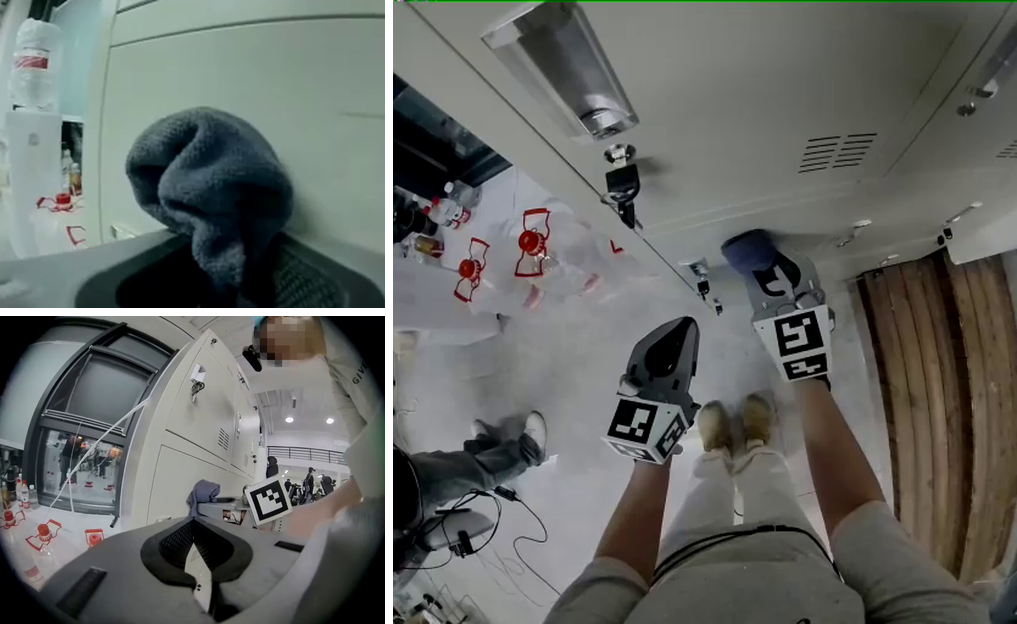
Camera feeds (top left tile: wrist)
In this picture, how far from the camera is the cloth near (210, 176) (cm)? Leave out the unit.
7.1
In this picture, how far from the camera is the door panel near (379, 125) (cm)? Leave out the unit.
7.0
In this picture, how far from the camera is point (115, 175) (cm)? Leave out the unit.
17.4
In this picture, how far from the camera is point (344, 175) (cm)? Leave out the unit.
8.2
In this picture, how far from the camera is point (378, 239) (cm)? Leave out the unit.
7.6
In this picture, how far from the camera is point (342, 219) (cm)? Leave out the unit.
8.5
